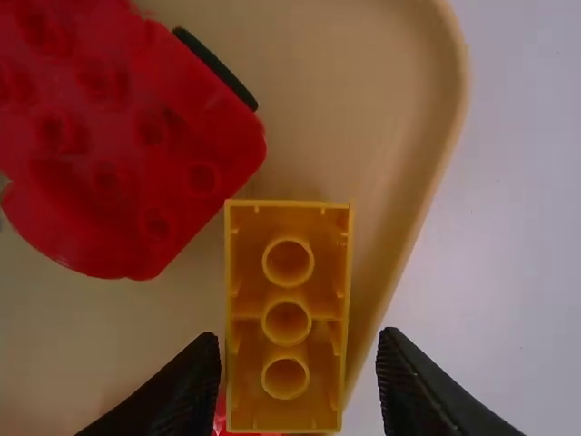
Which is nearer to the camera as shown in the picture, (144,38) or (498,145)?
(144,38)

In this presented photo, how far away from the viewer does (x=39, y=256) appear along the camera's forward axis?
111 millimetres

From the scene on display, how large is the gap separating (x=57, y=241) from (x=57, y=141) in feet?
0.077

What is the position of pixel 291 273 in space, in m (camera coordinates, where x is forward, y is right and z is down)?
(0.092, -0.002, 0.013)

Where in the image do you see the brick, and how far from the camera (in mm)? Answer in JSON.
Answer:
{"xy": [286, 318], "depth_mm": 95}

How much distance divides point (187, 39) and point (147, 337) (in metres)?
0.091

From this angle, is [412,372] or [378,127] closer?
[412,372]

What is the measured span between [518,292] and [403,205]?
5.3cm

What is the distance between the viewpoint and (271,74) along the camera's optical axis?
0.104 metres

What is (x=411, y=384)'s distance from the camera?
6.9 centimetres

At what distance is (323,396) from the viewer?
0.323ft

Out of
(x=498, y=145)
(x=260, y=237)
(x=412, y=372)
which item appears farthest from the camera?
(x=498, y=145)

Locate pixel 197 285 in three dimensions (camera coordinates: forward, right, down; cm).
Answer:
(11.4, -3.2, 2.1)

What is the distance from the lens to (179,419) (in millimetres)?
66

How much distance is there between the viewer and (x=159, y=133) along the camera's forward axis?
82 mm

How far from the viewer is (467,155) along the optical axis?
0.368 feet

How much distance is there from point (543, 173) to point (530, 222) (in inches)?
0.64

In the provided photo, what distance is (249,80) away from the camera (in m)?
0.104
